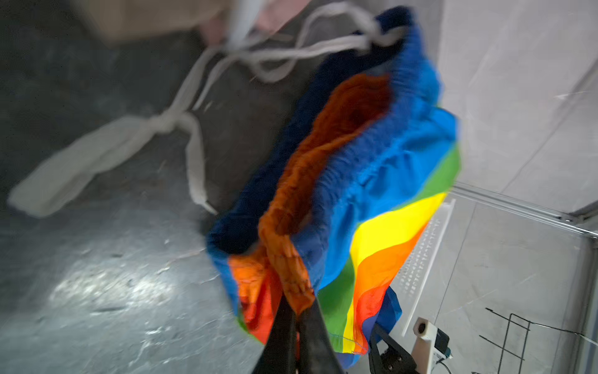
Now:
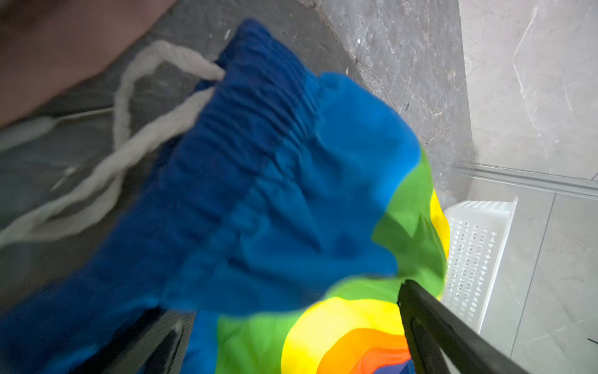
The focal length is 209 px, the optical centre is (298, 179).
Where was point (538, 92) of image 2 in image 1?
[478, 120]
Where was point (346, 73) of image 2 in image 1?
hidden
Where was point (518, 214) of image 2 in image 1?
[454, 213]
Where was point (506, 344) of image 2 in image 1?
[432, 315]
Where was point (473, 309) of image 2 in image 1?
[416, 279]
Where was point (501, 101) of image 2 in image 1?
hidden
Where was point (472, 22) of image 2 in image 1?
[444, 56]
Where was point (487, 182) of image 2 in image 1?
hidden
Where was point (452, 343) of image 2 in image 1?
on the gripper
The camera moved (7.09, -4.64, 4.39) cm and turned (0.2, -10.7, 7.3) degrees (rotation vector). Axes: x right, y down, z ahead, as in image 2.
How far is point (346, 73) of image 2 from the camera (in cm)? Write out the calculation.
In image 1: hidden, so can't triangulate
Depth by eye: about 15.7 cm
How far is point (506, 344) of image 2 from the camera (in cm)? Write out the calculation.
In image 1: (432, 315)
Lens distortion: small, but non-square pixels can throw off triangulation
Depth by eye: about 55.2 cm
